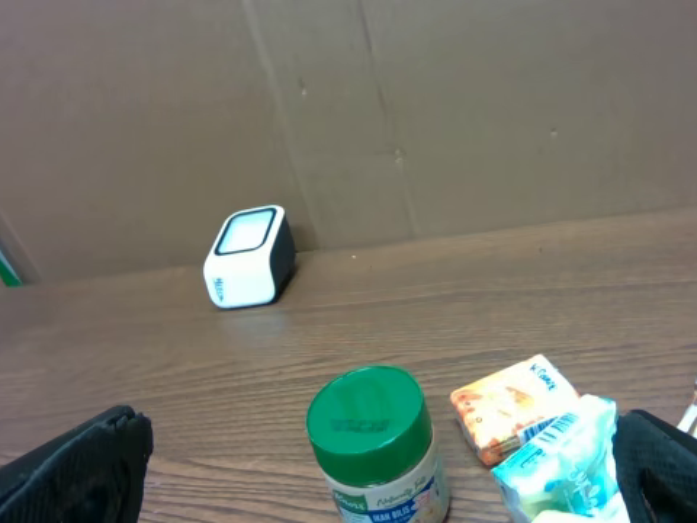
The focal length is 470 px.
[INFO] the blue-white packet lateral offset from jaws: 82 millimetres right
[INFO] L/R of the jar w.r.t. gripper: left
[INFO] the jar depth along approach from the jaw tips: 109 millimetres
